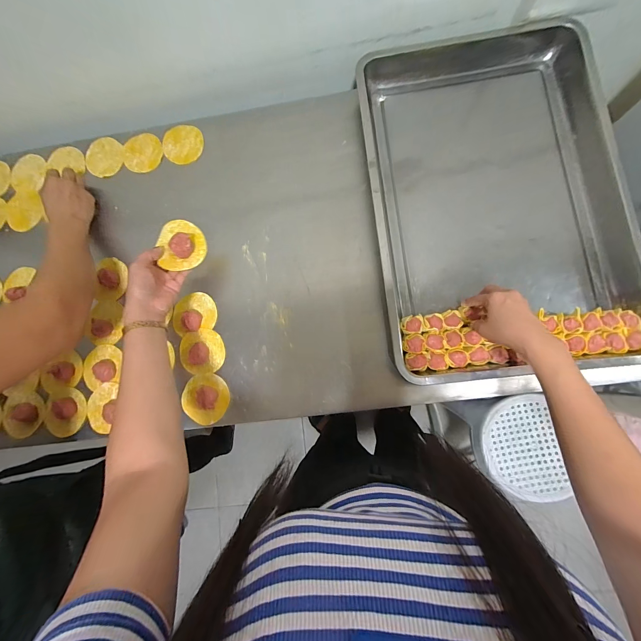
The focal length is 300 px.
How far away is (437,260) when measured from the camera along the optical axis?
0.526 meters

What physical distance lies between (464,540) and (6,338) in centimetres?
53.7

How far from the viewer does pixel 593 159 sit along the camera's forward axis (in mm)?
496

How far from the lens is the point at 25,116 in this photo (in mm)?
730

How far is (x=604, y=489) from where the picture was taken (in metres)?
0.279

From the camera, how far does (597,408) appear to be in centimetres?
30.8

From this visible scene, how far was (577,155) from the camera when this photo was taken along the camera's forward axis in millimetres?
511

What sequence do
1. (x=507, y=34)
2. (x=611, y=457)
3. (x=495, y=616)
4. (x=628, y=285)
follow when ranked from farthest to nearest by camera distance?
(x=507, y=34) → (x=628, y=285) → (x=611, y=457) → (x=495, y=616)

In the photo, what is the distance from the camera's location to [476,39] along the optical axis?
21.78 inches

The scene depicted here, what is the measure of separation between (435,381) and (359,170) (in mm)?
401

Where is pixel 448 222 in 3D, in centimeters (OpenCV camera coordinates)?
(23.0, -17.5, 53.7)

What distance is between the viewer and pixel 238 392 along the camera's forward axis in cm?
52.2

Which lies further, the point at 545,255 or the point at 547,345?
the point at 545,255

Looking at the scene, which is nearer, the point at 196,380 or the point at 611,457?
the point at 611,457

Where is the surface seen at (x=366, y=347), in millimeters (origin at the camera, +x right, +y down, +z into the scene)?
(81, 47, 526)

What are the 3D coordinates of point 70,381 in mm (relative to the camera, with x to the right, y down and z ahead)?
(-453, 111, 543)

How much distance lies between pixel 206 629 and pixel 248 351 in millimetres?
394

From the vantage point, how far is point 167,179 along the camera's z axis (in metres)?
0.592

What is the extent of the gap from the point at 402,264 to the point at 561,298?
0.869 feet

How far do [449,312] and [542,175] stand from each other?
12.58 inches

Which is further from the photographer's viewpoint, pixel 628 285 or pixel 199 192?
pixel 199 192

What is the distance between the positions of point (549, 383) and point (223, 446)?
120.5 centimetres

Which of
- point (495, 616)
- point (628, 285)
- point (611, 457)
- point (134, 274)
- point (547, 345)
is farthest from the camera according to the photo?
point (628, 285)
